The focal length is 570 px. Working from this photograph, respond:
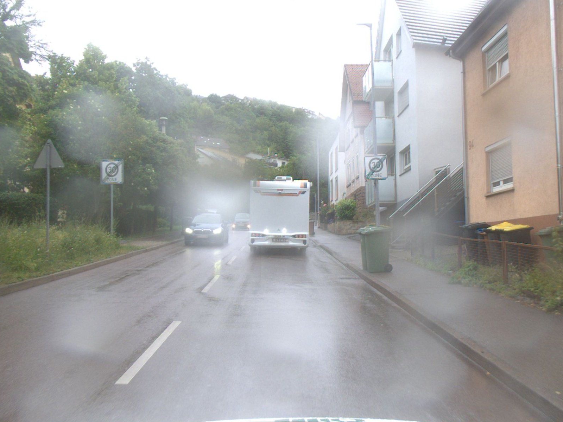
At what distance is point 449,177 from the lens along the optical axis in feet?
66.5

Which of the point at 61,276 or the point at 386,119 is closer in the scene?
the point at 61,276

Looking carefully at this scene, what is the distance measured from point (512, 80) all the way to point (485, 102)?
1883mm

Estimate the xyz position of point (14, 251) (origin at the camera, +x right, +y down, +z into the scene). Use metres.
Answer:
(-6.25, 0.91, 13.40)

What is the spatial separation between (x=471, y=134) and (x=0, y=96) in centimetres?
1314

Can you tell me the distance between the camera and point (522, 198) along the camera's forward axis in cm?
1416

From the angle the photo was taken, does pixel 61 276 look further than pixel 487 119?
No

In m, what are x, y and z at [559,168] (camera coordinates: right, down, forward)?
(6.07, -0.89, 12.32)

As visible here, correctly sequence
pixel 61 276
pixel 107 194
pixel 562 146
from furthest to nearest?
pixel 107 194
pixel 61 276
pixel 562 146

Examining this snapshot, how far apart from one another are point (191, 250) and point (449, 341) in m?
16.8

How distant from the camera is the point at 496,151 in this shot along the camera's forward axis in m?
16.1

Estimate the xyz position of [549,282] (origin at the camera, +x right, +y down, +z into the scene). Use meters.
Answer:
(3.96, 1.01, 8.33)

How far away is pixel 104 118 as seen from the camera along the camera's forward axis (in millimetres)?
27263

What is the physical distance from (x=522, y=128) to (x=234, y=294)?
27.9ft

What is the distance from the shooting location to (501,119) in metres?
15.3

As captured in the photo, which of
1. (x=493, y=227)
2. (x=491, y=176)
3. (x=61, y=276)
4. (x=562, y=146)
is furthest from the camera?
(x=491, y=176)

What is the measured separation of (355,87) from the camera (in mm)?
41896

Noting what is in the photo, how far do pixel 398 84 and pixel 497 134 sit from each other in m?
12.4

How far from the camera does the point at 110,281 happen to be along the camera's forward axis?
1283 cm

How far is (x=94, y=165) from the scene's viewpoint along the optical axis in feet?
85.3

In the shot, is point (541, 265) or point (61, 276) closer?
point (541, 265)

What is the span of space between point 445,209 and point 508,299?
39.0 ft

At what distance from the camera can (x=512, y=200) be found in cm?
1477
